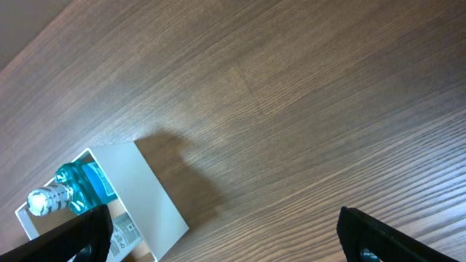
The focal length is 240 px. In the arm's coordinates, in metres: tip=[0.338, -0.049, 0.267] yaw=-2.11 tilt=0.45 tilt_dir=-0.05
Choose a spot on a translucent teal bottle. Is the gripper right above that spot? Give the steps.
Translucent teal bottle: pixel (80, 191)
Going straight down, the gripper lands at: (271, 146)
Gap right in the picture ≈ -0.235 m
Gap up in the picture ≈ -0.052 m
Picture right, in the arm's axes = (cos(yaw), sin(yaw)) = (cos(-2.11), sin(-2.11)) = (-0.513, -0.858)
Picture up, in the arm's axes = (-sin(yaw), cos(yaw)) = (0.858, -0.513)
Move = gap right · picture right + gap up · picture up = -0.235 · (-0.513, -0.858) + (-0.052) · (0.858, -0.513) = (0.076, 0.228) m
Target = tip + move = (0.338, -0.049) + (0.076, 0.228) = (0.414, 0.179) m
Length of the move = √(0.076² + 0.228²) = 0.240 m
Lined up (within 0.02 m)? 0.240 ≥ 0.02, so no
